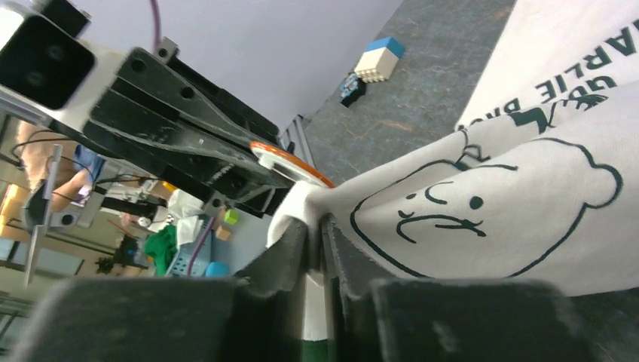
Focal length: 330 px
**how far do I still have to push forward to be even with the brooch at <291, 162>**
21 mm

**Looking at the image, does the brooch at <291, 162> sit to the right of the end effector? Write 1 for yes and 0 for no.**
0

